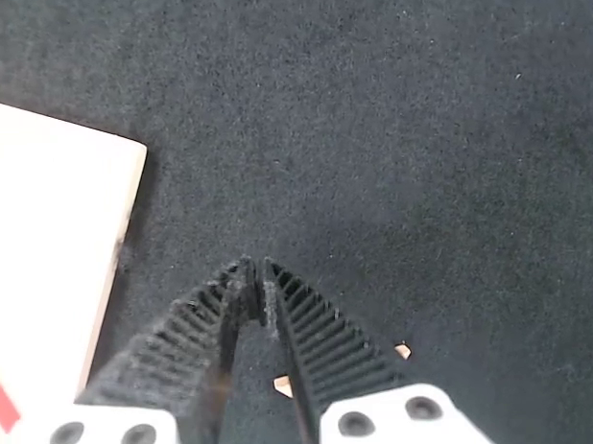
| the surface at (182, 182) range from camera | 0.152 m |
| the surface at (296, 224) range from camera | 0.155 m |
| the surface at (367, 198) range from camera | 0.157 m |
